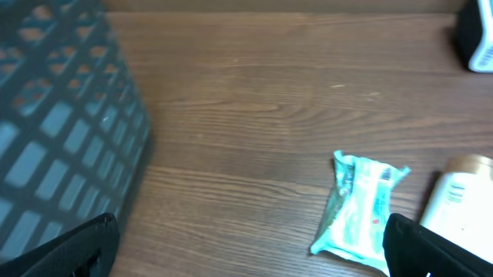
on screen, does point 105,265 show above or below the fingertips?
below
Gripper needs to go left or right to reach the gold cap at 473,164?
right
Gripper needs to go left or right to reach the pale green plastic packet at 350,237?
right
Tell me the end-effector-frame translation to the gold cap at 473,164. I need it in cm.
right: 22.4 centimeters / down: 5.8 centimeters / forward: 14.0 centimeters
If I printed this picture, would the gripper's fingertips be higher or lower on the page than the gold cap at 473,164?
lower
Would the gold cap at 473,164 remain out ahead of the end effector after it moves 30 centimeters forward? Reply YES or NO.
NO
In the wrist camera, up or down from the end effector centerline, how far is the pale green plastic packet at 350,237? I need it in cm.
down: 11.5 centimeters
